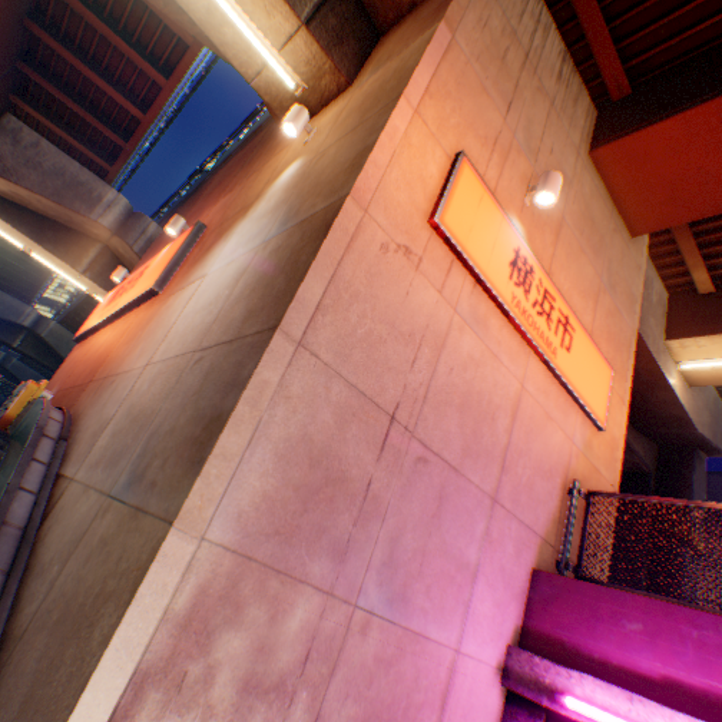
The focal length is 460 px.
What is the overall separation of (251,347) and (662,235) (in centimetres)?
1068

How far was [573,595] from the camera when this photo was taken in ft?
16.6

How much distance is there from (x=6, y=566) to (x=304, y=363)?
3.23 meters

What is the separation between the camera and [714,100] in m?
6.86

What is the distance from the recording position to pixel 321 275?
376 cm

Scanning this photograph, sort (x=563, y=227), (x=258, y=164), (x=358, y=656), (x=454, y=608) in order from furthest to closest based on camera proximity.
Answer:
1. (x=258, y=164)
2. (x=563, y=227)
3. (x=454, y=608)
4. (x=358, y=656)

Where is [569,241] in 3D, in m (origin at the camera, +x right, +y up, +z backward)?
(3.17, 1.83, -7.21)

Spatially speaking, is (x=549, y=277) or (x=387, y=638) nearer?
(x=387, y=638)

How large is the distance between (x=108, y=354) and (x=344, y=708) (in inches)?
280

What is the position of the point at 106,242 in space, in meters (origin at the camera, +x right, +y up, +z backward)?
(-9.78, 4.53, -17.10)

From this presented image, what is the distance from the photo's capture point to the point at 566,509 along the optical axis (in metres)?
6.24

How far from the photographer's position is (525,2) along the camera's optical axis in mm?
7012

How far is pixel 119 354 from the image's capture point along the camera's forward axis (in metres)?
7.39

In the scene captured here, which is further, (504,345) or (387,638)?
(504,345)

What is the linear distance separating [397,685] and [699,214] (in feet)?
29.2

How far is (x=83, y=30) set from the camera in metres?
11.2

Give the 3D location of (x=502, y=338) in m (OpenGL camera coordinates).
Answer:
(1.67, 0.26, -5.57)

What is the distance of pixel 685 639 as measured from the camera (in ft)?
14.0

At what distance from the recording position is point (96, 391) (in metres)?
6.90

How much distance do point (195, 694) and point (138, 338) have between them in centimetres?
554

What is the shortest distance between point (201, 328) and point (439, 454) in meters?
2.81

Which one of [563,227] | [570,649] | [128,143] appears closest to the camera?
[570,649]

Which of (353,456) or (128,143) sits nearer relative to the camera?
(353,456)
